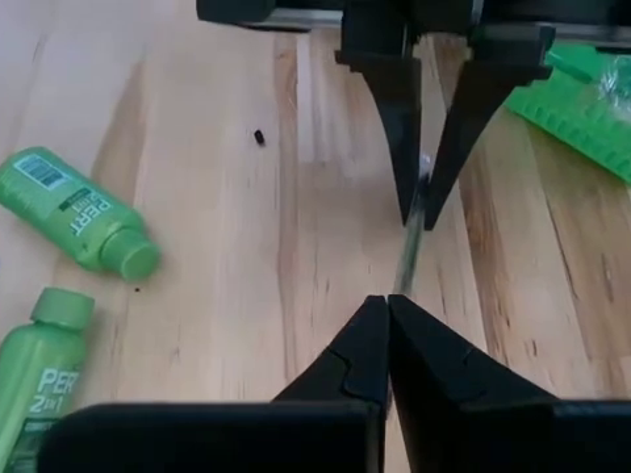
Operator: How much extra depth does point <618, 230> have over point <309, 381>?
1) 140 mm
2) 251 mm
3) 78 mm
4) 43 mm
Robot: 1)
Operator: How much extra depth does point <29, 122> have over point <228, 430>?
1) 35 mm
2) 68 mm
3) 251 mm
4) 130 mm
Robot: 3)
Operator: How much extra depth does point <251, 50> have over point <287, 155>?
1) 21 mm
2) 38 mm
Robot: 2)
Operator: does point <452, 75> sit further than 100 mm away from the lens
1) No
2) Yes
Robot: 2)
